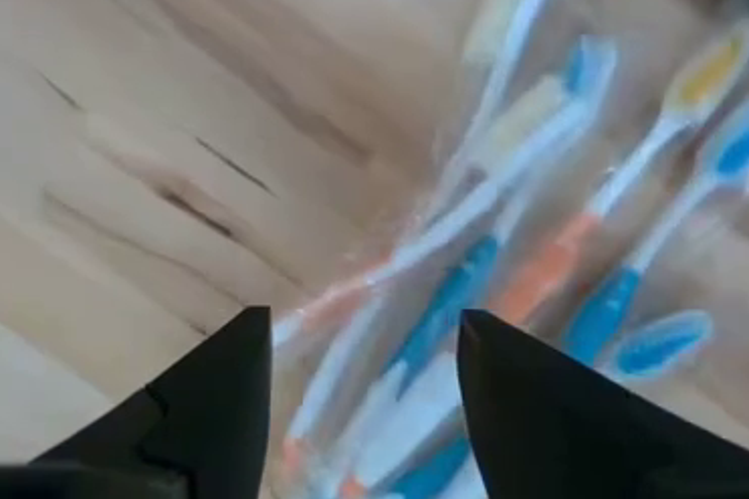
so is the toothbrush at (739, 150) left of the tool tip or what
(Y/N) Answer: N
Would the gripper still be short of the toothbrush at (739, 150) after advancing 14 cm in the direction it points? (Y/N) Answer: N
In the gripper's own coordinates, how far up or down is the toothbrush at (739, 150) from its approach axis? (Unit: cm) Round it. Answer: Up: 1 cm
